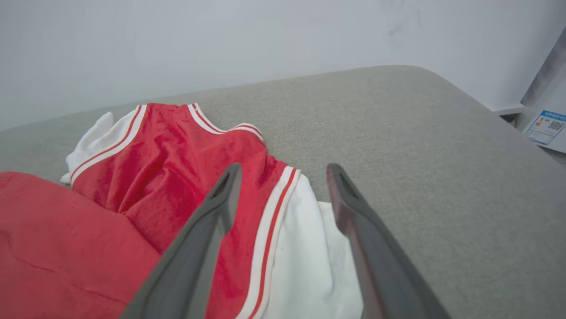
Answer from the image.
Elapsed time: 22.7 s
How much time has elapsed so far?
So far, 22.7 s have elapsed.
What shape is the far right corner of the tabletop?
Rounded
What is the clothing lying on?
It is lying on a plain grey tabletop.
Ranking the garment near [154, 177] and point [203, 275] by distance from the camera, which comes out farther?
It would be the garment near [154, 177].
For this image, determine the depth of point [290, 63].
Around 57.7 cm.
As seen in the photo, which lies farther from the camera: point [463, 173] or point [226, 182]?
I'd go with point [463, 173].
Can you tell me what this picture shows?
Two dark gripper fingers reach over a grey surface where red and white clothing lies crumpled, with a pale wall behind.
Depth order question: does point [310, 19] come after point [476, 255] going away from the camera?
yep
